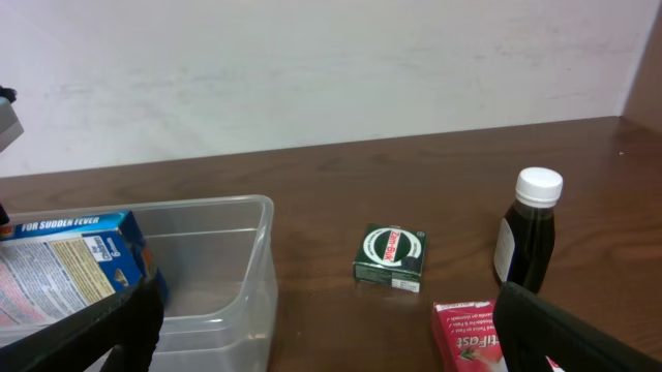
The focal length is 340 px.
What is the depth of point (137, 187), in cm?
53.6
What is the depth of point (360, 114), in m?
0.586
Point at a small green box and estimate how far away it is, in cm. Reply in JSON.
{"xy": [391, 252], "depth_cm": 32.1}
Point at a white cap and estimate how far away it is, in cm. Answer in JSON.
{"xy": [539, 187], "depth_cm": 24.7}
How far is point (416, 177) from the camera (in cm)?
48.3
